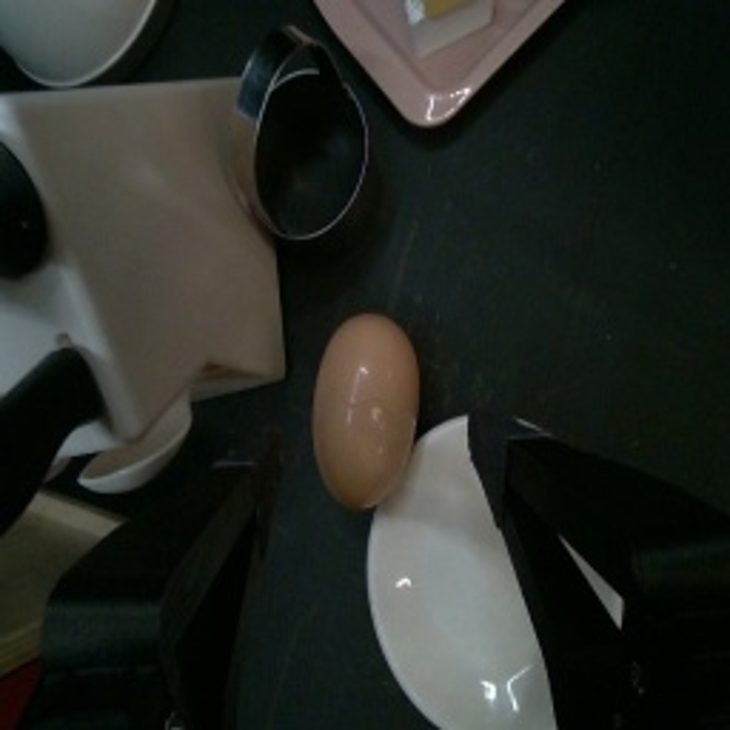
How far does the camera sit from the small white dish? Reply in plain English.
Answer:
The camera is 195 millimeters from the small white dish.
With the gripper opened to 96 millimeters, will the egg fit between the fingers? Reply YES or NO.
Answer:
YES
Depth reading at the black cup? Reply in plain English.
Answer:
Its depth is about 249 millimeters.
